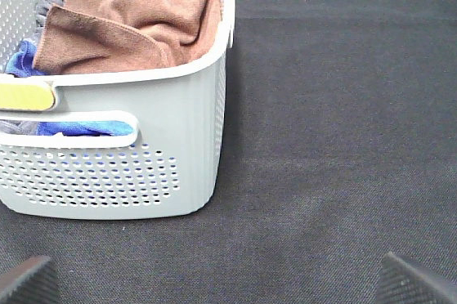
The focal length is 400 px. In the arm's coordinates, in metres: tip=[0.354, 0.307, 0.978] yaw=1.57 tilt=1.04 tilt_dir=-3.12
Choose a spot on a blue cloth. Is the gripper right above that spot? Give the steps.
Blue cloth: at (81, 129)
Spot straight below the gripper: below the picture
Gap right in the picture ≈ -0.138 m
Gap up in the picture ≈ 0.239 m
Picture right, in the arm's axes = (cos(yaw), sin(yaw)) = (cos(1.57), sin(1.57)) = (0.001, 1.000)
Picture up, in the arm's axes = (-sin(yaw), cos(yaw)) = (-1.000, 0.001)
Move = gap right · picture right + gap up · picture up = -0.138 · (0.001, 1.000) + 0.239 · (-1.000, 0.001) = (-0.239, -0.138) m
Target = tip + move = (0.354, 0.307) + (-0.239, -0.138) = (0.115, 0.169) m
Distance to move = √((-0.239)² + (-0.138)²) = 0.276 m
Lined up (within 0.02 m)? 0.276 ≥ 0.02, so no
